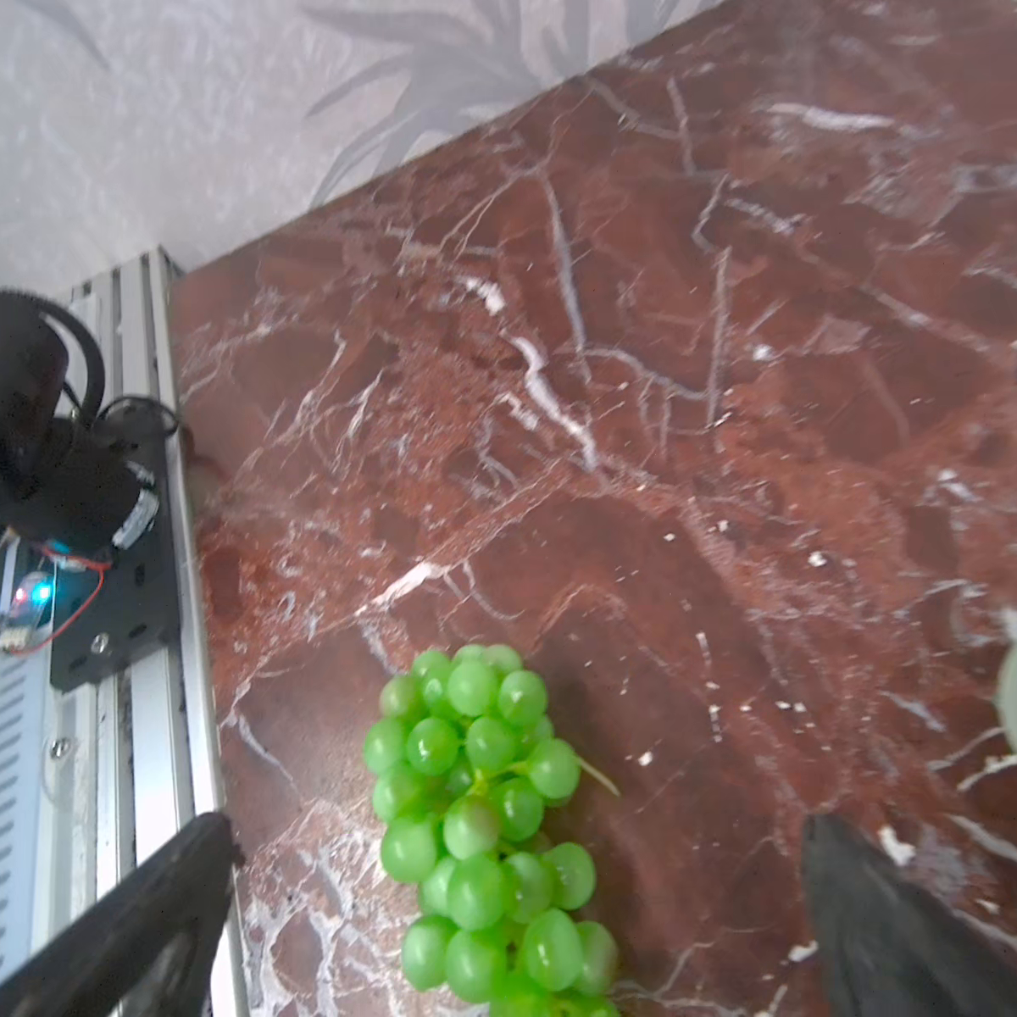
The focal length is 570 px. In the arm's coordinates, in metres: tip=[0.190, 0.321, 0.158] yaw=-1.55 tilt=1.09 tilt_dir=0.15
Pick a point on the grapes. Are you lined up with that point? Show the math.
Grapes: pixel (481, 819)
Spot straight below the gripper: (587, 885)
Gap right in the picture ≈ -0.031 m
Gap up in the picture ≈ 0.017 m
Picture right, in the arm's axes = (cos(yaw), sin(yaw)) = (cos(-1.55), sin(-1.55)) = (0.021, -1.000)
Picture up, in the arm's axes = (-sin(yaw), cos(yaw)) = (1.000, 0.021)
Move = gap right × picture right + gap up × picture up = -0.031 × (0.021, -1.000) + 0.017 × (1.000, 0.021) = (0.016, 0.031) m
New position = tip + move = (0.190, 0.321) + (0.016, 0.031) = (0.206, 0.352) m
Distance to move = √(0.016² + 0.031²) = 0.035 m
Lined up (within 0.02 m)? 0.035 ≥ 0.02, so no
